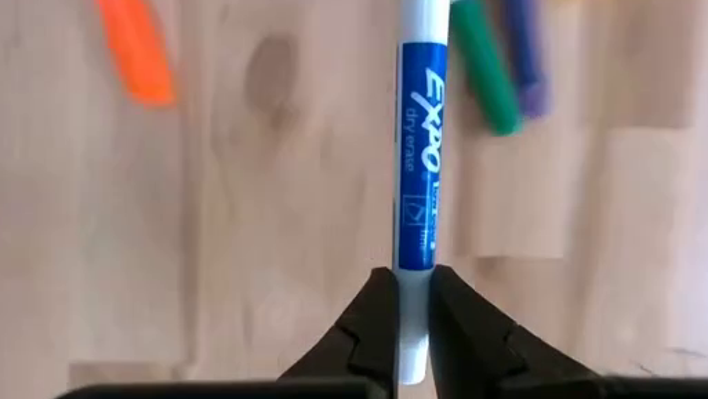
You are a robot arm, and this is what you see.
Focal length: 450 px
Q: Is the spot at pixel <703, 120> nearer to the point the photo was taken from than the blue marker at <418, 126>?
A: no
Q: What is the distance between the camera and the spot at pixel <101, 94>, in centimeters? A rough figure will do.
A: 15 cm
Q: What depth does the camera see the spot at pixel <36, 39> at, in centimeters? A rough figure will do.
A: 15 cm
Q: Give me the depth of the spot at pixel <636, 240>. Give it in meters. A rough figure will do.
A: 0.16 m
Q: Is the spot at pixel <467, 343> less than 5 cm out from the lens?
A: no
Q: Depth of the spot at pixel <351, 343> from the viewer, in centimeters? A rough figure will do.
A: 7 cm
